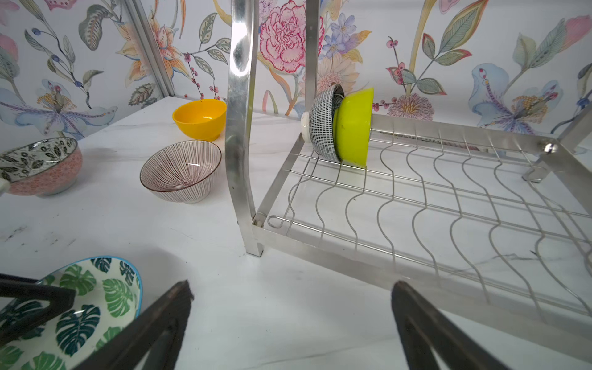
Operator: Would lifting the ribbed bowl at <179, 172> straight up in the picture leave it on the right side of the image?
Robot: no
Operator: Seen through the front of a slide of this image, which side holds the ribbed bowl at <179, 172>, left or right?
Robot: left
